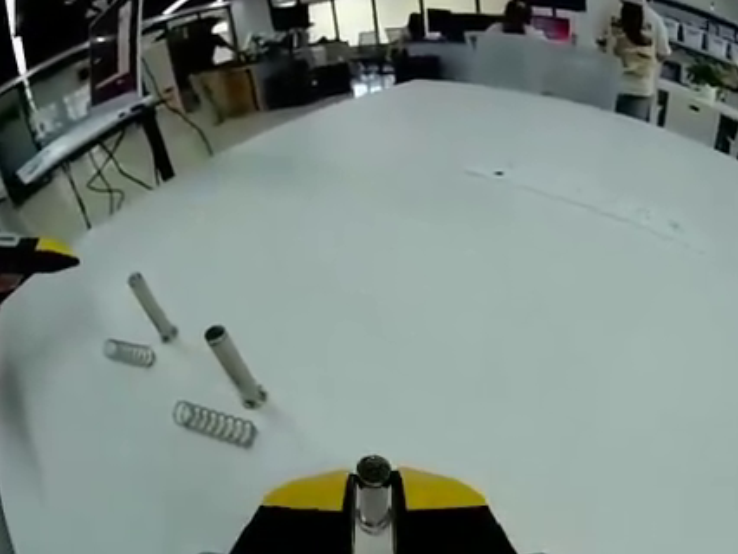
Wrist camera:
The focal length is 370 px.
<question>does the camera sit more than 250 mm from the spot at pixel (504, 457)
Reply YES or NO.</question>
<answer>NO</answer>
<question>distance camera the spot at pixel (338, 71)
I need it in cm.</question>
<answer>Around 470.9 cm.</answer>
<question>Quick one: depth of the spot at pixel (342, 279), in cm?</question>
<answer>Approximately 27.9 cm.</answer>
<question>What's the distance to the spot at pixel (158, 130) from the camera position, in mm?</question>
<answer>725 mm, roughly.</answer>
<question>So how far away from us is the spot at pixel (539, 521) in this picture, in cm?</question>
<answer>It's roughly 12.5 cm from the lens.</answer>
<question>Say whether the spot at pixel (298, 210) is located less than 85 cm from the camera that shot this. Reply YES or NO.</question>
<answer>YES</answer>
